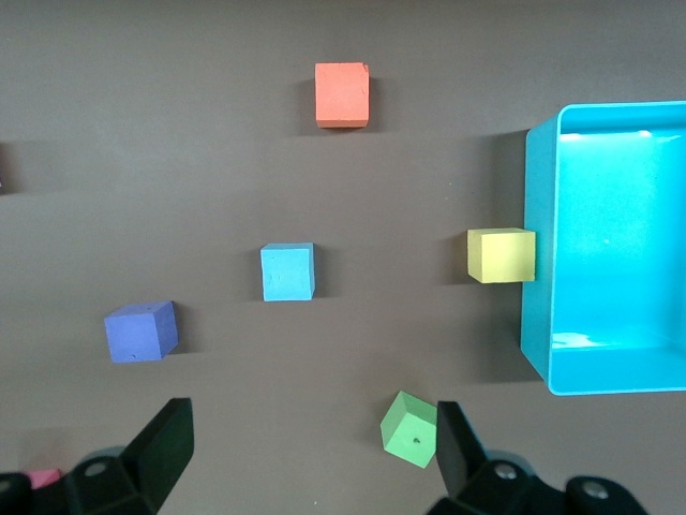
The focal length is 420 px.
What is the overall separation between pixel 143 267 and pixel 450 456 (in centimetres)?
52.1

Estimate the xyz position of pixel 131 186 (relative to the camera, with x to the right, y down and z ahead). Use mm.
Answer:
(-276, -94, 532)

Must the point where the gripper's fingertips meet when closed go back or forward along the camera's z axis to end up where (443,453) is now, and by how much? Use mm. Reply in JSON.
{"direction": "back", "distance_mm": 27}

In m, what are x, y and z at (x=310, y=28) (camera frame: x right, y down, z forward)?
(-0.043, -0.280, 0.501)

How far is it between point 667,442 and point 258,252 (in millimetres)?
640

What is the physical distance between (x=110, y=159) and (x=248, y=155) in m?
0.18

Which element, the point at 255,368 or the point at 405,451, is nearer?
the point at 405,451

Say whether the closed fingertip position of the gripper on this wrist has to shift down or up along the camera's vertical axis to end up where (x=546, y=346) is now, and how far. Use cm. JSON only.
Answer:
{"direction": "down", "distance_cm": 4.0}

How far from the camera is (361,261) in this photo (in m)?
0.55

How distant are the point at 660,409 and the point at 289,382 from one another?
1.730ft

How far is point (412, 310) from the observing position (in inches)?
22.05

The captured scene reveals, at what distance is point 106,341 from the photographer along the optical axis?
56.7cm

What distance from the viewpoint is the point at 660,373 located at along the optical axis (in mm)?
496

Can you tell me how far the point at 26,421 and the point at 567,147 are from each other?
82.8 centimetres

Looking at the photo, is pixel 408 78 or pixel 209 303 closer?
pixel 408 78

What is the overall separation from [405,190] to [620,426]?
45.9 cm

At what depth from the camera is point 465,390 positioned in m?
0.58

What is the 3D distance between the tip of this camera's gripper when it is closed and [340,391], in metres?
0.43

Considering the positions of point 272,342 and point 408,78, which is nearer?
point 408,78

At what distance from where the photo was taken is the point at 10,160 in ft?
1.73

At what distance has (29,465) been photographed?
59.7 centimetres

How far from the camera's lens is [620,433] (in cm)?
59.0

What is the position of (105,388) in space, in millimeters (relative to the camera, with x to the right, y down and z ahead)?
(-338, 182, 578)

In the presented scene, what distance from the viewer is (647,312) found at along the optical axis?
556 millimetres

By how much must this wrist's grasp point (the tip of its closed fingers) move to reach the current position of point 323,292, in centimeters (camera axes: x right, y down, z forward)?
(-1.9, -1.5, 39.2)
